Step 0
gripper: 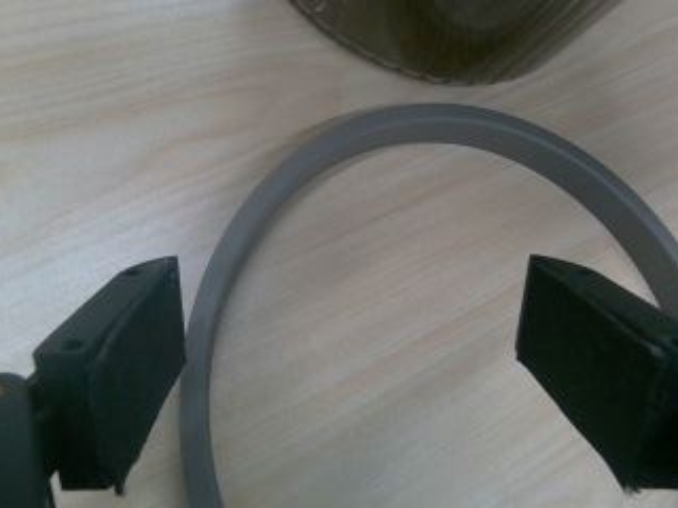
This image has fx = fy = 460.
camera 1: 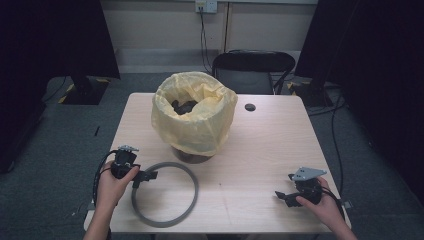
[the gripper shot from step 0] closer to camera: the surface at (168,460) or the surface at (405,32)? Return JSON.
{"value": "surface at (168,460)"}
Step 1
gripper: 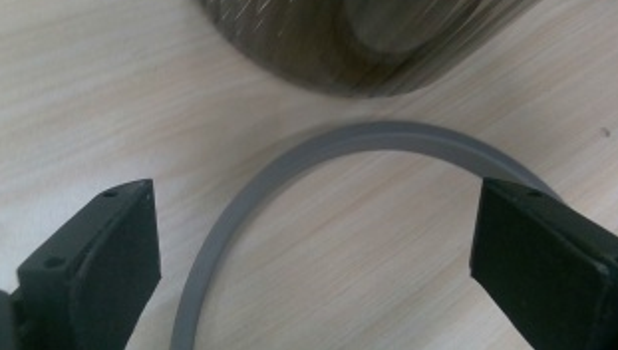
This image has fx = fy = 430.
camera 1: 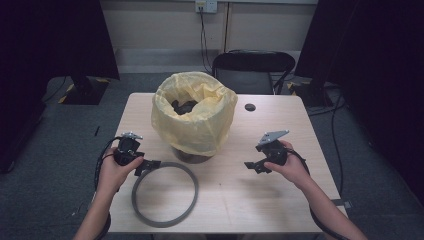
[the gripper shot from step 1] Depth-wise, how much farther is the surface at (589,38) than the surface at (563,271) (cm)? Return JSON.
{"value_cm": 21.6}
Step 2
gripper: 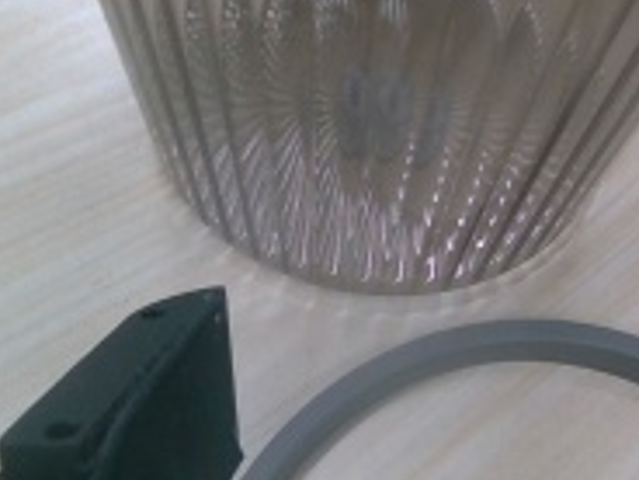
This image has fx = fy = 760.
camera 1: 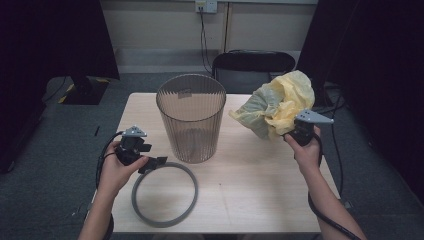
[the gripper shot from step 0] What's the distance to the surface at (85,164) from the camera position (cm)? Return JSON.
{"value_cm": 14.3}
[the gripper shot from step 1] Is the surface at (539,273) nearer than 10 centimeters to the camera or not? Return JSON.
{"value": true}
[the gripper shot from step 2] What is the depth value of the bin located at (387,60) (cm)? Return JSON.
{"value_cm": 15.9}
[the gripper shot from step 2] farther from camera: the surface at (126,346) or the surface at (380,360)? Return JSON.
{"value": "surface at (380,360)"}
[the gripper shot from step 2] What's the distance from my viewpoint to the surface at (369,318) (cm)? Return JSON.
{"value_cm": 24.9}
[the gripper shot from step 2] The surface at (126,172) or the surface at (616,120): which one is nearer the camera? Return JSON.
{"value": "surface at (616,120)"}
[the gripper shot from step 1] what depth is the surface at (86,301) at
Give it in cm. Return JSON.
{"value_cm": 6.4}
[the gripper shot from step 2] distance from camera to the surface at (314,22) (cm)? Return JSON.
{"value_cm": 15.5}
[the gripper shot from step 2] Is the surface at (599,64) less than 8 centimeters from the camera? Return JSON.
{"value": false}
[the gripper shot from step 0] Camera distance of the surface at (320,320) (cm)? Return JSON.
{"value_cm": 15.5}
